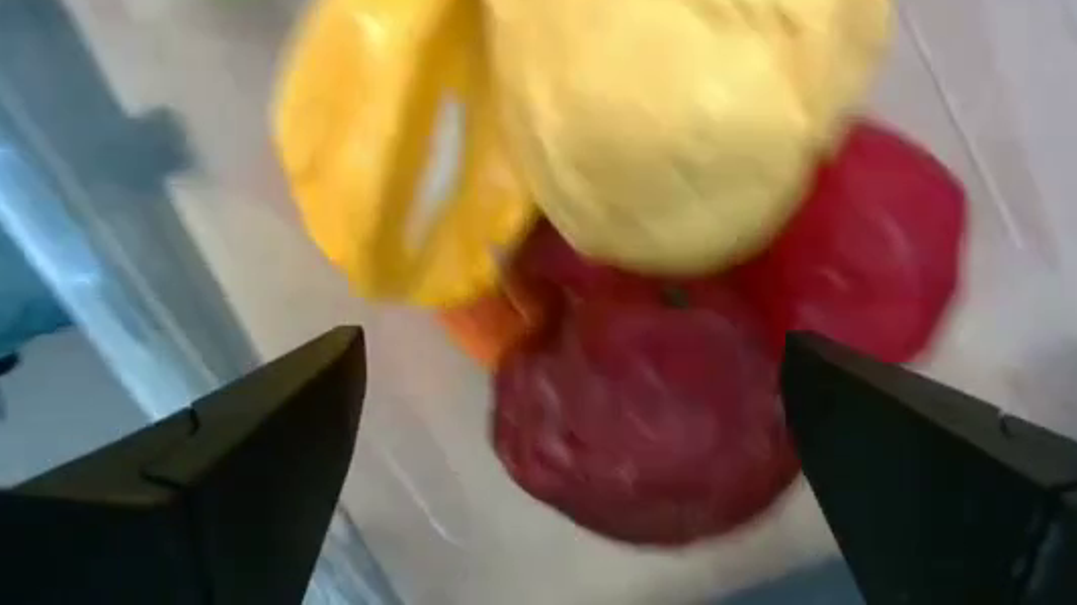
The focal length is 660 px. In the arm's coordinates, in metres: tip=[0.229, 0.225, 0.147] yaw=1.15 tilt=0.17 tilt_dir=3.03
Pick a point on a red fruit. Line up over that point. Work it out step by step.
Red fruit: pixel (855, 278)
Where the gripper would land: (565, 268)
Gap right in the picture: about 0.058 m
Gap up in the picture: about 0.006 m
Picture right, in the arm's axes = (cos(yaw), sin(yaw)) = (cos(1.15), sin(1.15)) = (0.408, 0.913)
Picture up, in the arm's axes = (-sin(yaw), cos(yaw)) = (-0.913, 0.408)
Move = gap right * picture right + gap up * picture up = 0.058 * (0.408, 0.913) + 0.006 * (-0.913, 0.408) = (0.018, 0.055) m
Target = tip + move = (0.229, 0.225) + (0.018, 0.055) = (0.247, 0.280) m
Length of the move = sqrt(0.018^2 + 0.055^2) = 0.058 m
Lined up already (within 0.02 m)? 0.058 >= 0.02, so no
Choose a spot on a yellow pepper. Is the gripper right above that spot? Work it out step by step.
Yellow pepper: pixel (385, 65)
Where the gripper would land: (565, 268)
Gap right in the picture: about -0.040 m
Gap up in the picture: about 0.049 m
Picture right, in the arm's axes = (cos(yaw), sin(yaw)) = (cos(1.15), sin(1.15)) = (0.408, 0.913)
Picture up, in the arm's axes = (-sin(yaw), cos(yaw)) = (-0.913, 0.408)
Move = gap right * picture right + gap up * picture up = -0.040 * (0.408, 0.913) + 0.049 * (-0.913, 0.408) = (-0.061, -0.017) m
Target = tip + move = (0.229, 0.225) + (-0.061, -0.017) = (0.168, 0.208) m
Length of the move = sqrt((-0.061)^2 + (-0.017)^2) = 0.063 m
Lined up (within 0.02 m)? 0.063 >= 0.02, so no
